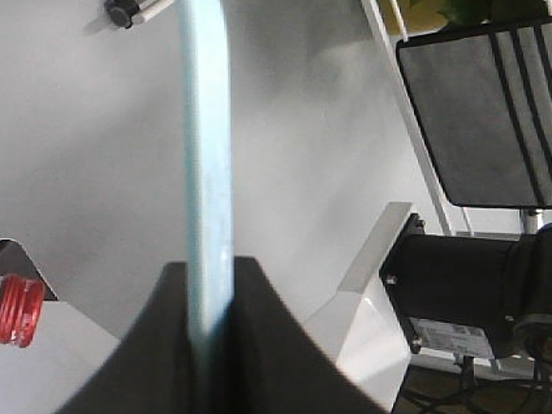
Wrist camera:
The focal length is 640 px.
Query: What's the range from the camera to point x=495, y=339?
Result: about 49.9 centimeters
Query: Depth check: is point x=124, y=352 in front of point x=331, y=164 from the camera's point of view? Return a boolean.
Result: true
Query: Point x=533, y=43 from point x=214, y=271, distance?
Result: about 119.1 centimeters
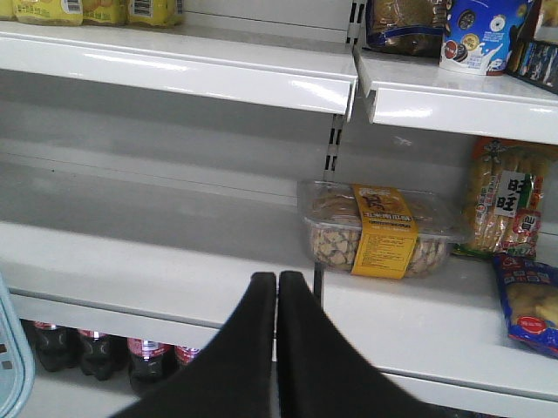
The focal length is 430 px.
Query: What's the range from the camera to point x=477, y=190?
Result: about 68.7 centimeters
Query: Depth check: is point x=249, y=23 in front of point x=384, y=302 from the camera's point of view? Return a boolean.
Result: false
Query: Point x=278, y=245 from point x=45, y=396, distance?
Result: about 48.2 centimeters
